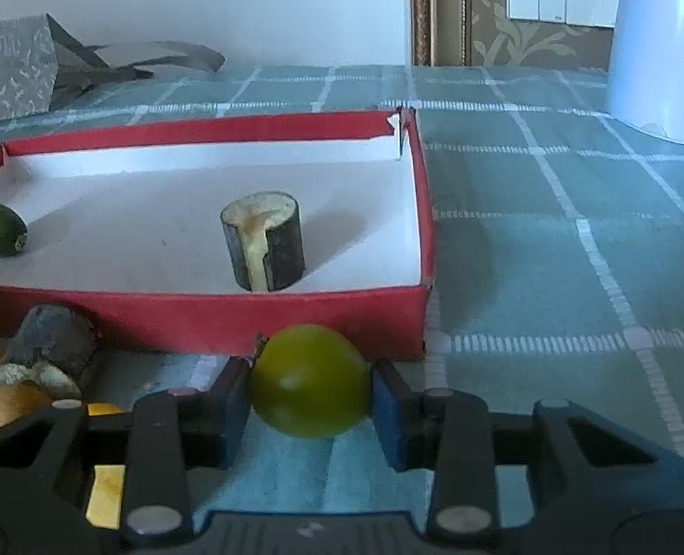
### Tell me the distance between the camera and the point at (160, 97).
0.538 meters.

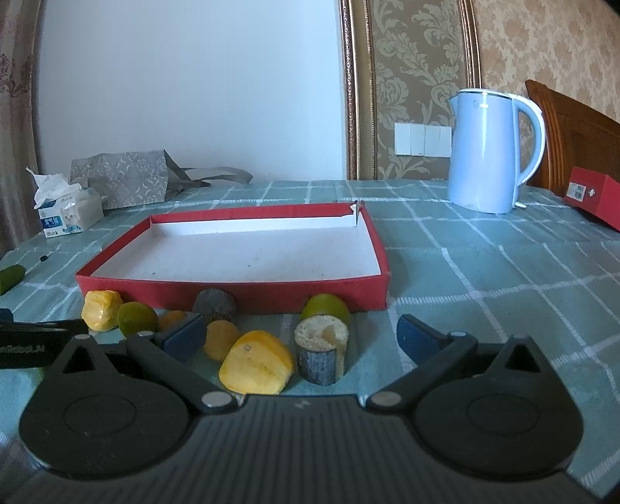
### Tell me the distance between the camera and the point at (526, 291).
0.236 meters.

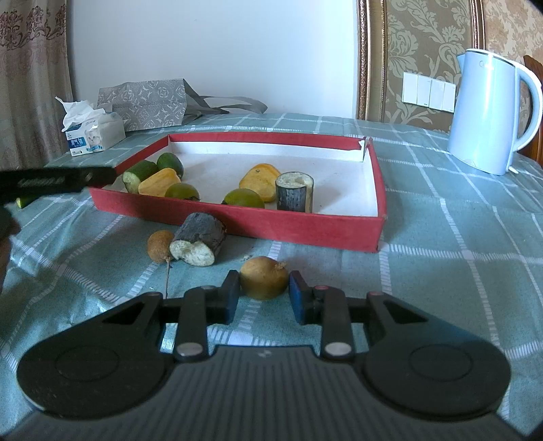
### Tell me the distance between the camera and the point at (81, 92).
0.901 meters.

